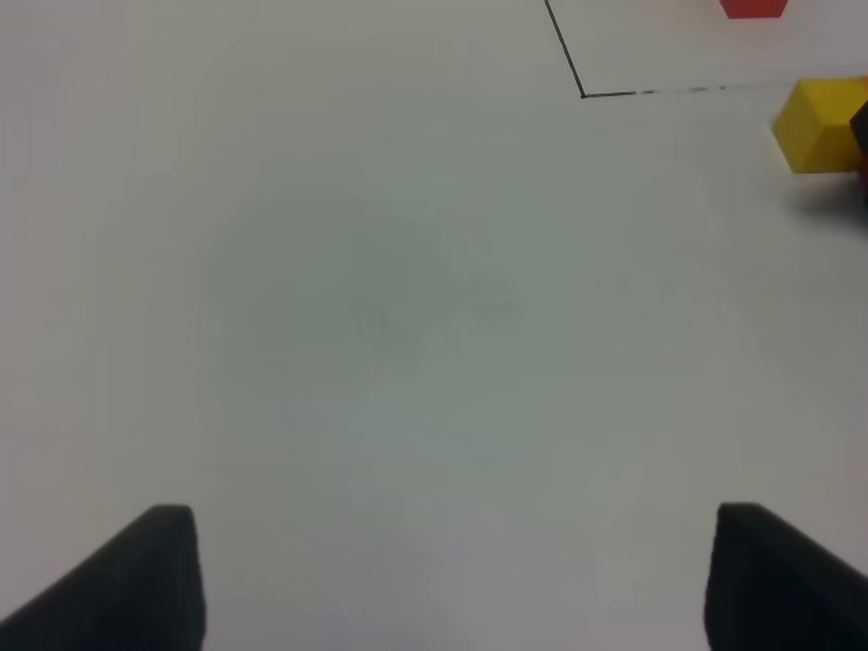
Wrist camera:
What's the spacing between the jaw tips and the yellow block? Use a full sentence.
Answer:
Right now, the yellow block is 42.9 centimetres from the gripper tips.
